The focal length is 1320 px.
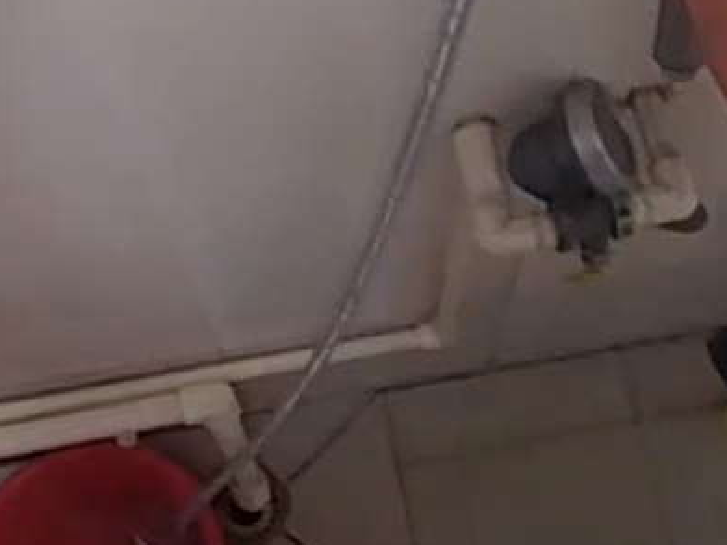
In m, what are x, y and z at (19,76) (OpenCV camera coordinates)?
(-0.207, -0.118, 0.800)

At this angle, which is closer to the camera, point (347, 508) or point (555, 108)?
point (555, 108)

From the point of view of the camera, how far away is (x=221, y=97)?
2.794 feet

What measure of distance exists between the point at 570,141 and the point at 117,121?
296 millimetres

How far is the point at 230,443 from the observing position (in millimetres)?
1406

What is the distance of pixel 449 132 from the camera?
0.941m

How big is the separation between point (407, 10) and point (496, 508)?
94.4cm

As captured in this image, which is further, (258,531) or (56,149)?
(258,531)

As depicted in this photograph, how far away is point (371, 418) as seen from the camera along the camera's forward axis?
1.593 meters

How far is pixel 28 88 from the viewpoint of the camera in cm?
81.1

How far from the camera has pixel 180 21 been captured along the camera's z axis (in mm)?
740

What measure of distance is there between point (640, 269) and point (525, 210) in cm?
44.7

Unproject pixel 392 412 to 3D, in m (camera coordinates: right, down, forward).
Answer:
(0.035, 0.170, 1.591)

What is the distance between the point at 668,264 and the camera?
129.6 centimetres

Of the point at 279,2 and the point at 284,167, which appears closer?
the point at 279,2

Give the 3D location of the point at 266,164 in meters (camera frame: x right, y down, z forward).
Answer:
(-0.070, -0.078, 0.950)

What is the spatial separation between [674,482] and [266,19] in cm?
95.2

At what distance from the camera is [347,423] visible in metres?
1.592

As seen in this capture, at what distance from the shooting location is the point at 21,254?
101.4 centimetres

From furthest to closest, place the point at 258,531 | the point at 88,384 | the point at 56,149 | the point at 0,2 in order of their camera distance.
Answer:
the point at 258,531 → the point at 88,384 → the point at 56,149 → the point at 0,2

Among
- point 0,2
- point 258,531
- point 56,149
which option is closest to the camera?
point 0,2

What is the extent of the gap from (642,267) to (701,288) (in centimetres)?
6.8

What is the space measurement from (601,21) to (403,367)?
0.774 metres
